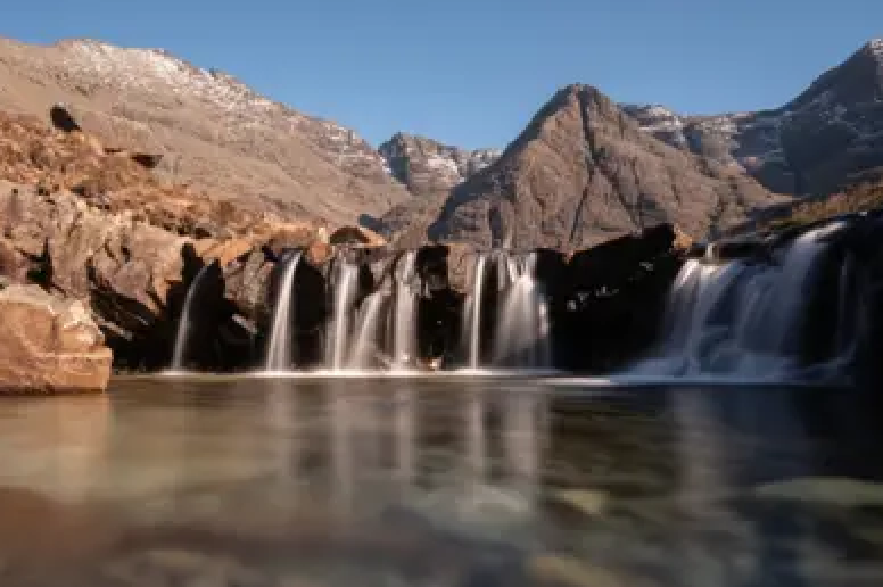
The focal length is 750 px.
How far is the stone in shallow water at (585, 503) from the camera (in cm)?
518.8
